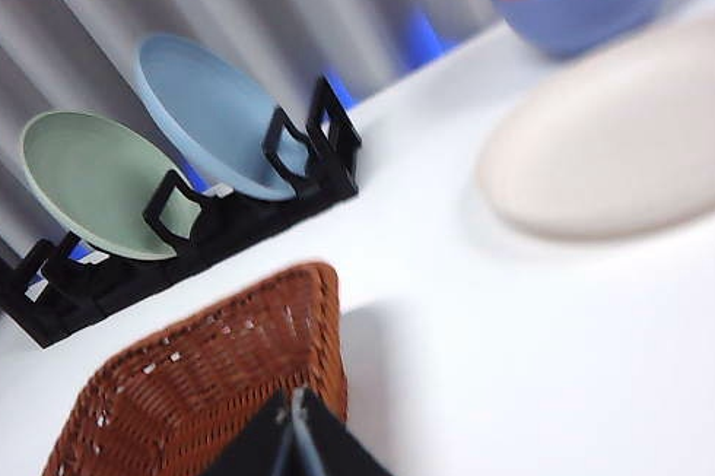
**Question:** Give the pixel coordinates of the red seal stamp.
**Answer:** not in frame

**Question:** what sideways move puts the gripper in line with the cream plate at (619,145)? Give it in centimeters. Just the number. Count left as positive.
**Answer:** -21.0

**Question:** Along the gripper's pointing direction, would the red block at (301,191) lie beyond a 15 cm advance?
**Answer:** not found

